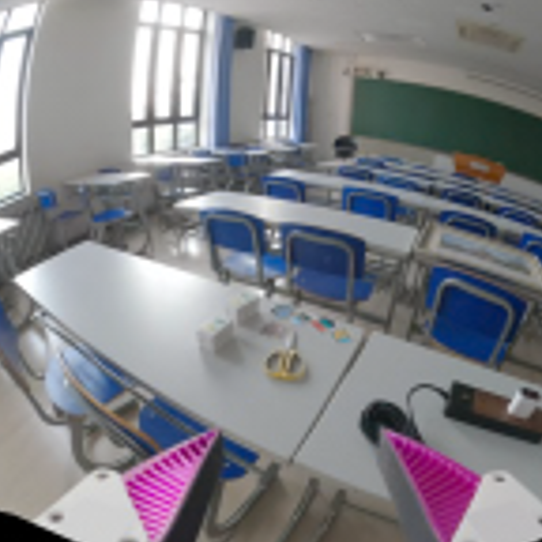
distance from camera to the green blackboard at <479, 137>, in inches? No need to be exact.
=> The camera sees the green blackboard at <479, 137> at a depth of 206 inches.
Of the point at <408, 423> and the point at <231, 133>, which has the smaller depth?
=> Of the point at <408, 423> and the point at <231, 133>, the lower depth value goes to the point at <408, 423>.
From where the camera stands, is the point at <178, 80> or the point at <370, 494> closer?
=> Measured from the camera, the closer of the point at <178, 80> and the point at <370, 494> is the point at <370, 494>.
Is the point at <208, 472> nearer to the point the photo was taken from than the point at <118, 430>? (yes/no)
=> yes
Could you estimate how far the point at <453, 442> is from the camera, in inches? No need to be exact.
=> The distance from the camera to the point at <453, 442> is 17 inches.
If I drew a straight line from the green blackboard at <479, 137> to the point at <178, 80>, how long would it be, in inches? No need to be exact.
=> The estimated distance from the point at <178, 80> to the green blackboard at <479, 137> is 219 inches.
